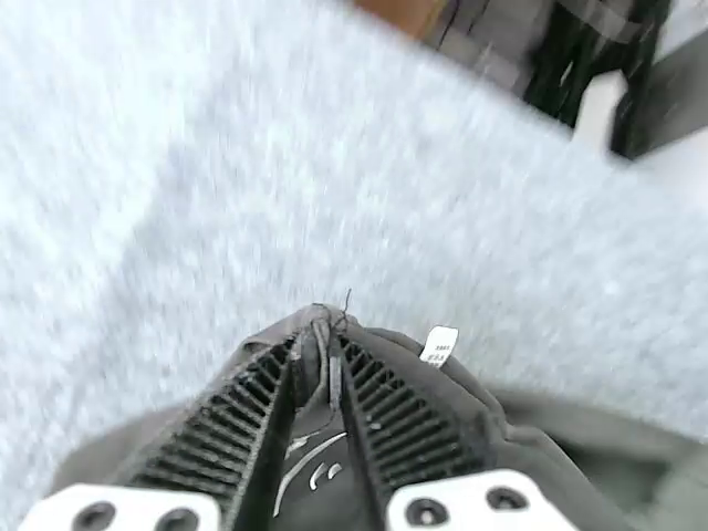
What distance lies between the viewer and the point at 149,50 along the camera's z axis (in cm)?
34.8

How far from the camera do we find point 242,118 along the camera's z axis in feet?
1.155

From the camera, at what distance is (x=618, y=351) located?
1.225 ft

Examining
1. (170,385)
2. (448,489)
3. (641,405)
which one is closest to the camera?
(448,489)

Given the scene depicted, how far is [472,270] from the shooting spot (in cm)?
36.4

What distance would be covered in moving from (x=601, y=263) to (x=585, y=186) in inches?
2.52

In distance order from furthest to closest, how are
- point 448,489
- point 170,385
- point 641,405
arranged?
point 641,405 → point 170,385 → point 448,489

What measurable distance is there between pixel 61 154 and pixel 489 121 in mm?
308

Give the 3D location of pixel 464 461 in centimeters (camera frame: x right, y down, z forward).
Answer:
(2.0, 3.3, 8.3)

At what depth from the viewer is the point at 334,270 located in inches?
13.43

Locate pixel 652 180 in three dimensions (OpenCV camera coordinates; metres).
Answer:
(0.259, -0.067, 0.420)

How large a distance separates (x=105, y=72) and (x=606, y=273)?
0.390m

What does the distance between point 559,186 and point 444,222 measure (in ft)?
0.348

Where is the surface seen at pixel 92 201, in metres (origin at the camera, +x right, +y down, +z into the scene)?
(-0.156, -0.037, 0.316)

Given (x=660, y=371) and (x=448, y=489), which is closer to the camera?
(x=448, y=489)

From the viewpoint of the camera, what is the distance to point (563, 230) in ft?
1.277

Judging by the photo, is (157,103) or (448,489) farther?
(157,103)

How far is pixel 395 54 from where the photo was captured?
39.6 centimetres

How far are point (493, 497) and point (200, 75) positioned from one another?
1.131 feet

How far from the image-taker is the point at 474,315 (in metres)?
0.355

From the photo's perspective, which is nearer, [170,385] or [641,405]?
[170,385]

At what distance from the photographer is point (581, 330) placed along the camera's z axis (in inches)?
14.60

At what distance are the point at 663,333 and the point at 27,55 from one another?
49.3 cm
